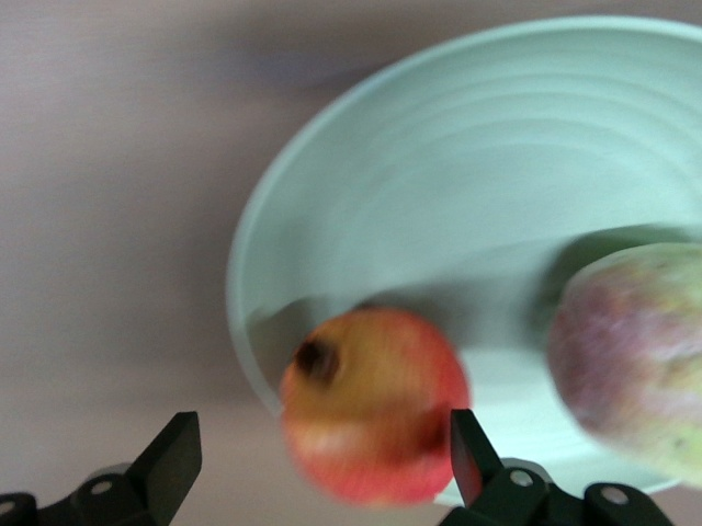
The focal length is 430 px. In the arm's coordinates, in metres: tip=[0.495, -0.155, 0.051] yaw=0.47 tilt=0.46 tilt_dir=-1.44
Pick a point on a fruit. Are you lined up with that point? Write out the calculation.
Fruit: pixel (374, 384)
Where the gripper would land: (325, 419)
Offset right in the picture ~ 0.019 m
Offset up in the picture ~ 0.026 m
Picture right, in the arm's axes = (cos(yaw), sin(yaw)) = (cos(0.47), sin(0.47)) = (0.892, 0.453)
Picture up, in the arm's axes = (-sin(yaw), cos(yaw)) = (-0.453, 0.892)
Move = offset right * picture right + offset up * picture up = 0.019 * (0.892, 0.453) + 0.026 * (-0.453, 0.892) = (0.005, 0.032) m
Target = tip + move = (0.495, -0.155) + (0.005, 0.032) = (0.500, -0.123) m
Length of the move = sqrt(0.005**2 + 0.032**2) = 0.032 m
Lined up (within 0.02 m)? 0.032 >= 0.02, so no
